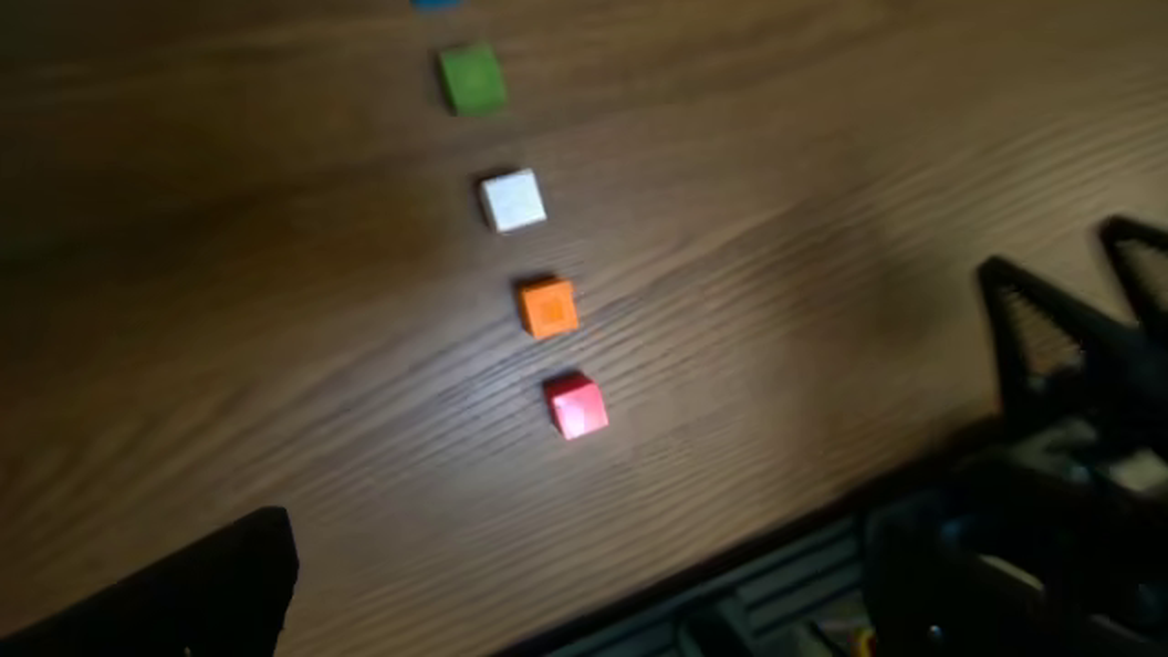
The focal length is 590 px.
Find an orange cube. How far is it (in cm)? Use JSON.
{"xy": [544, 298], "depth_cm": 31.2}
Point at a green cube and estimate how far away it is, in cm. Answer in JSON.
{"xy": [477, 90], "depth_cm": 29.4}
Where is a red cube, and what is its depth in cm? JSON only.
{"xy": [573, 391], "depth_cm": 32.2}
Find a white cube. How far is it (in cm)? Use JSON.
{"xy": [513, 203], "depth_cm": 31.1}
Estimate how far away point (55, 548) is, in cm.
29.5
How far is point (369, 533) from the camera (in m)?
0.332
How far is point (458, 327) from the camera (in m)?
0.329
